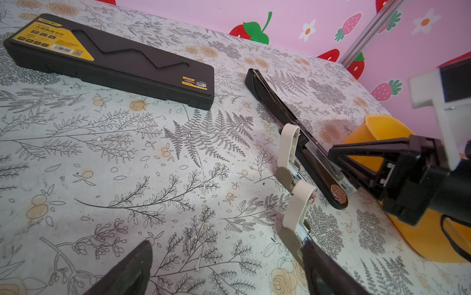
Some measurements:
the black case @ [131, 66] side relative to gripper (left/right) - Left.
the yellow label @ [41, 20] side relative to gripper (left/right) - Left.
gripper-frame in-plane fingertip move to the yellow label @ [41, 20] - 10 inches left, 6 inches up.
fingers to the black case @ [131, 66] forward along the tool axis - 8 inches.
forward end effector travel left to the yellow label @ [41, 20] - 8 inches.
